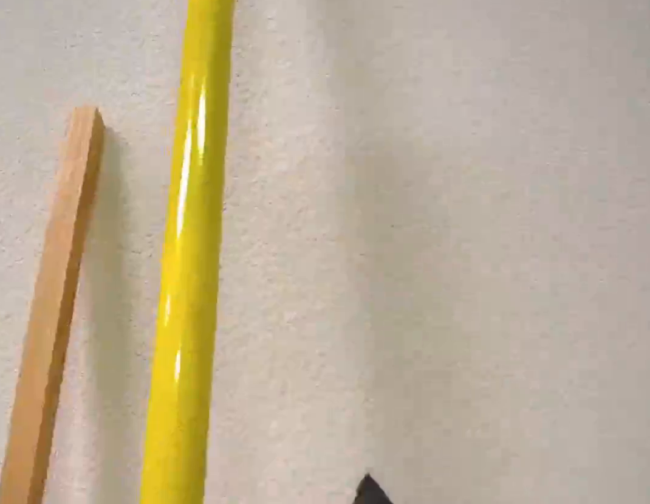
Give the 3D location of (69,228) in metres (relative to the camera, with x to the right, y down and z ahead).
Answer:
(-0.150, -0.019, 0.341)

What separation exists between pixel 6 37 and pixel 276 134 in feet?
0.754

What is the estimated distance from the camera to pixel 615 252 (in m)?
0.362

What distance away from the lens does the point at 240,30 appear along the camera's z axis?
41.5 centimetres

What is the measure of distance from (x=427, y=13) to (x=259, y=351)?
241 mm

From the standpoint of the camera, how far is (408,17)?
1.353ft

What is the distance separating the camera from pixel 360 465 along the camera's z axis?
1.078 feet

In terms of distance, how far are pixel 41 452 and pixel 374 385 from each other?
19.2 cm

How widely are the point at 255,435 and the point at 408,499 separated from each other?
9.2cm

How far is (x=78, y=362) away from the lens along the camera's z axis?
35.0 cm

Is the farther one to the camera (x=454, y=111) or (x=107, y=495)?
(x=454, y=111)

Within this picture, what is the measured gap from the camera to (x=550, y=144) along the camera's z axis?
1.255ft

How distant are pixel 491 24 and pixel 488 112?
0.063 metres

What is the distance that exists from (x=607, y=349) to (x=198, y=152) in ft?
0.809

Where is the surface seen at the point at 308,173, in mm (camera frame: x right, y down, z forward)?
(-9, -50, 383)

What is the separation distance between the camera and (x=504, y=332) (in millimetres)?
350

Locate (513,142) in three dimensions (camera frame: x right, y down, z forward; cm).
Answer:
(11.2, -6.6, 38.4)

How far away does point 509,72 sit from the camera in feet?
1.304

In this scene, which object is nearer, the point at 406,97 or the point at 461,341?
the point at 461,341

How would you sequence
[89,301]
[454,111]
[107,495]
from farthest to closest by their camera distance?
[454,111] → [89,301] → [107,495]

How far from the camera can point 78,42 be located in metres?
0.422

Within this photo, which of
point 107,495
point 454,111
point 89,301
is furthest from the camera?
point 454,111

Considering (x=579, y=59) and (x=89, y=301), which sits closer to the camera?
(x=89, y=301)
